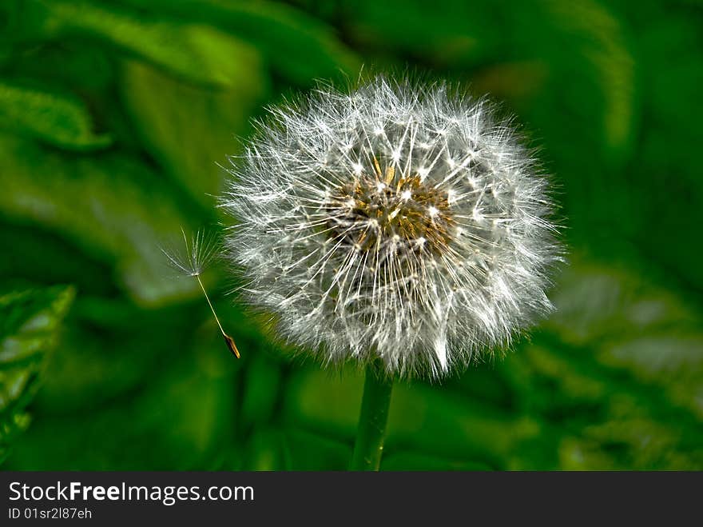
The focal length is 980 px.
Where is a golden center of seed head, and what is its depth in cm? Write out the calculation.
Pixel: (391, 213)
Edges: (330, 206), (454, 222)
Size in the image = sqrt((454 - 330)^2 + (222 - 206)^2) = 125 px
Actual size: about 1.7 cm
Depth = focal length * actual size / size in the image = 980 * 1.7 / 125 = 13.3 cm
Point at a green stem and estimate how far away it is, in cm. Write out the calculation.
Pixel: (372, 420)
Edges: (364, 469), (379, 366)
Size in the image = sqrt((379 - 364)^2 + (469 - 366)^2) = 104 px
Actual size: about 1.4 cm
Depth = focal length * actual size / size in the image = 980 * 1.4 / 104 = 13.2 cm
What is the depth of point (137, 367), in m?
0.197
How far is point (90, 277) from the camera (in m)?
0.190
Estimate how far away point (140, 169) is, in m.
0.193
